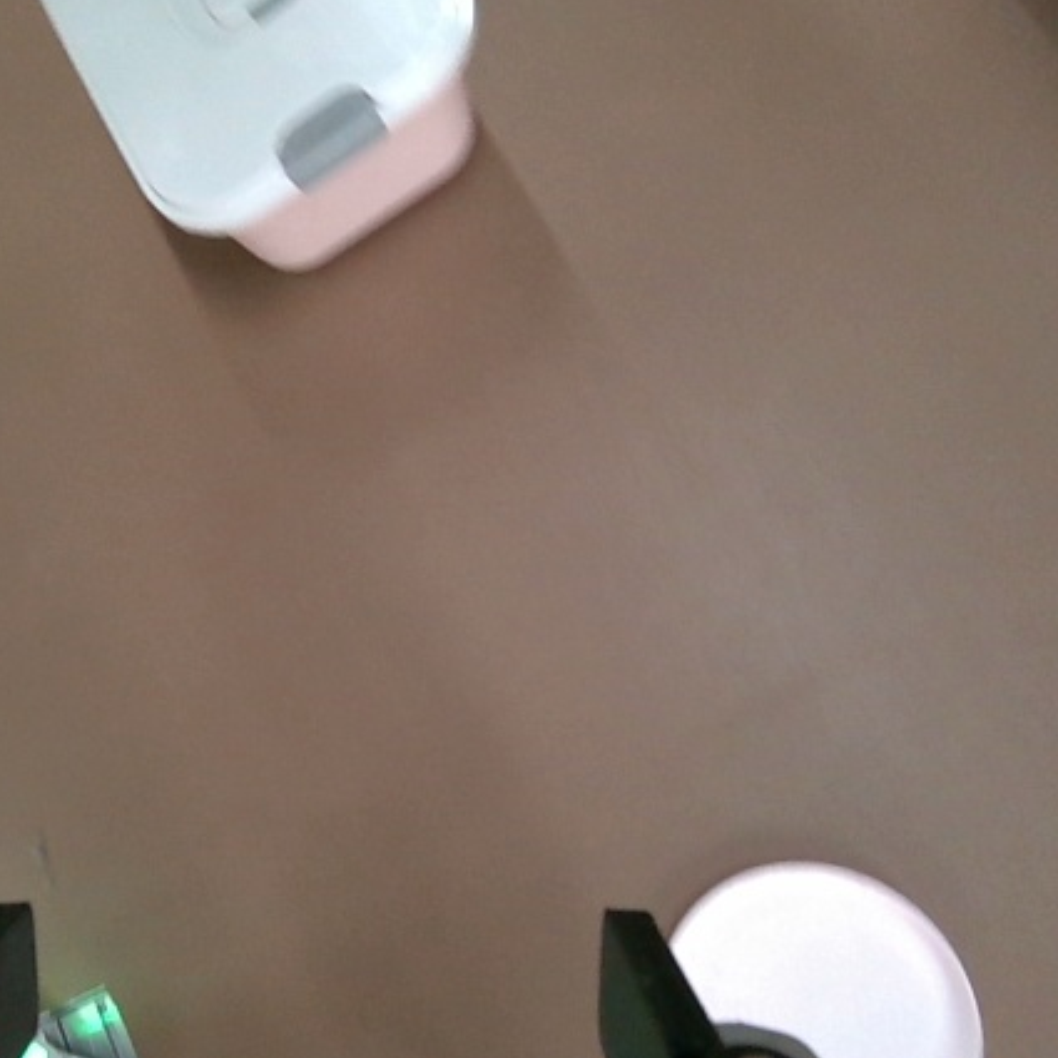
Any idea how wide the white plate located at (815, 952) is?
0.109 m

